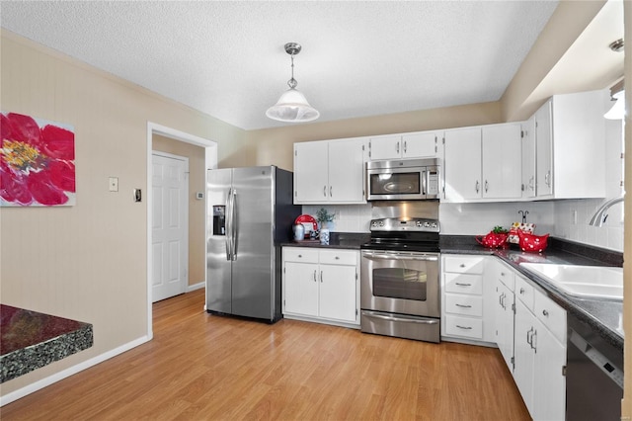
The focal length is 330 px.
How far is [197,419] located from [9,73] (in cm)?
249

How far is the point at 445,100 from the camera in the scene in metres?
3.45

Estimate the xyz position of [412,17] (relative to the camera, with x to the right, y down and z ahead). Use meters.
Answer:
(0.58, -1.17, 2.00)

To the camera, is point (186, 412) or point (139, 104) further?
point (139, 104)

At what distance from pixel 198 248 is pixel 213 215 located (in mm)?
1579

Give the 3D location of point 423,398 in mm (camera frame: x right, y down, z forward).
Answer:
(693, 1217, 2145)

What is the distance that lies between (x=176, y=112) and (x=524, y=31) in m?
3.12

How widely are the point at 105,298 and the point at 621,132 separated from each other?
3914 mm

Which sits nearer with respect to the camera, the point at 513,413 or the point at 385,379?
the point at 513,413

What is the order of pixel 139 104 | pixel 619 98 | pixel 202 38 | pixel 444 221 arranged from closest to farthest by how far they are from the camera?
pixel 619 98
pixel 202 38
pixel 139 104
pixel 444 221

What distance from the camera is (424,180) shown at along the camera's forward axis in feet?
11.0

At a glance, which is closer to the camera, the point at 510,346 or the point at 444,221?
the point at 510,346

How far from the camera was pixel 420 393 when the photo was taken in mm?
2201

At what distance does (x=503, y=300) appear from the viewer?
2426 millimetres

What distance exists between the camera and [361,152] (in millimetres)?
3654

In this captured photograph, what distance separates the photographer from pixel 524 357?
1.90 m

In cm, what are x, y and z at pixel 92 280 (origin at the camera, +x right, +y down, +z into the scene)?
(-179, 56, 265)

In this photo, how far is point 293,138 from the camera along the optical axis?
4.43 m

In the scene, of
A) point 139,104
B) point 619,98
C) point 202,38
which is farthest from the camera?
point 139,104

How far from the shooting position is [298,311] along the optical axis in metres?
3.63

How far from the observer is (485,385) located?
228cm

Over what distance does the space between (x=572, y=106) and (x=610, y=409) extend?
201cm

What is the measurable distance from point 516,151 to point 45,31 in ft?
12.4
